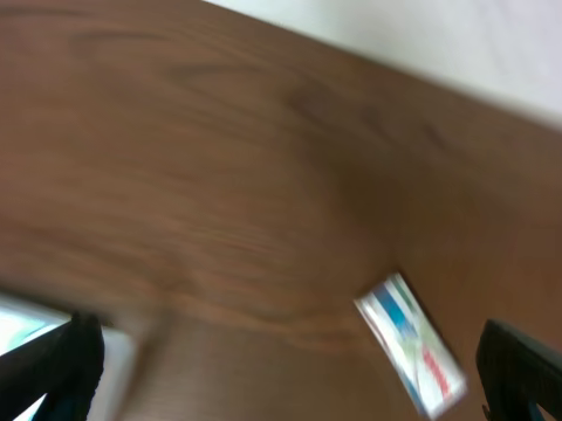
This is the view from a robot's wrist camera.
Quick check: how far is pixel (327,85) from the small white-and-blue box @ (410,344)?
297 mm
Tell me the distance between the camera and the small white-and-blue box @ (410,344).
379 mm
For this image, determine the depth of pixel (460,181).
436 mm
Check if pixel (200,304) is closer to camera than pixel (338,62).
yes
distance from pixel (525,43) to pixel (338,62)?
200 mm
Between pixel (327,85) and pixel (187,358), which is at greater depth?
pixel (327,85)
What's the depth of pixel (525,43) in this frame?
397 mm
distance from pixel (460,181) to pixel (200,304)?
320 mm
